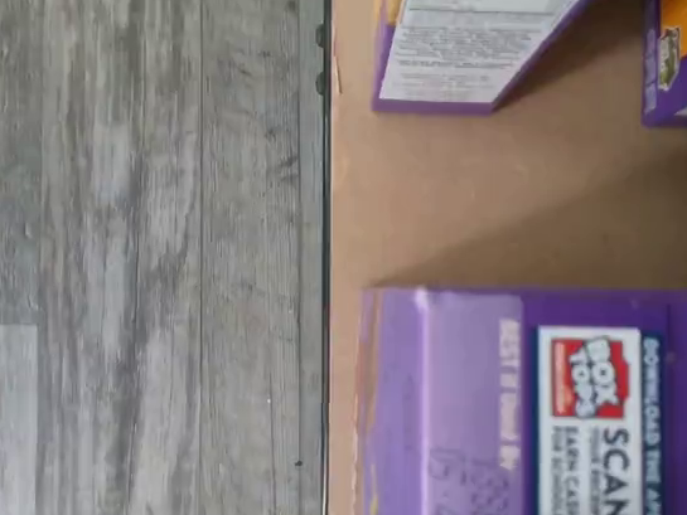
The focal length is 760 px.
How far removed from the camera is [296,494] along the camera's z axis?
14.31 inches

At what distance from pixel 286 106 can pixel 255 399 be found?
0.14 m

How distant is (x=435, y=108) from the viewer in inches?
11.44

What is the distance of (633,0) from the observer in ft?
0.99

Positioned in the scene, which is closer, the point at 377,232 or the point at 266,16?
the point at 377,232

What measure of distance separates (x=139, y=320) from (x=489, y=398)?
11.46 inches

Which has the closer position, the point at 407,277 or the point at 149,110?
the point at 407,277

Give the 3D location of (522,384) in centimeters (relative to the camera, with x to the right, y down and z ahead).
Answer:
(2.3, 1.6, 9.8)

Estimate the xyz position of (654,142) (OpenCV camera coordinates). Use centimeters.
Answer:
(12.3, -4.5, 30.0)

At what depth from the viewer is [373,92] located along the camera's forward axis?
0.903 ft

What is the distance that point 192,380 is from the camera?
1.196 ft

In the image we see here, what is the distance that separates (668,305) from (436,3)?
111 mm

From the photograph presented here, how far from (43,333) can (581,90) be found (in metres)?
0.27

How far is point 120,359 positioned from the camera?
1.195ft

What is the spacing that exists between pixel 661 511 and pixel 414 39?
14.9cm

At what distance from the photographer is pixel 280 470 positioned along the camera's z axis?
0.36 m

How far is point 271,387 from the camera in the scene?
36.5 centimetres

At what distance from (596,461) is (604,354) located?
1.4 centimetres

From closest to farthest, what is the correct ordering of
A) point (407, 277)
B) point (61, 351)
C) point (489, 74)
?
point (489, 74), point (407, 277), point (61, 351)

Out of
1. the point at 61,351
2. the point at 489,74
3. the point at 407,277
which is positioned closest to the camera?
the point at 489,74

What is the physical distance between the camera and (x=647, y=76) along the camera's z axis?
29.5cm

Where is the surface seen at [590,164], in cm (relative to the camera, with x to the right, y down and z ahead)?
(9.7, -3.7, 30.0)

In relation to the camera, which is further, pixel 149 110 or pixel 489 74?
pixel 149 110
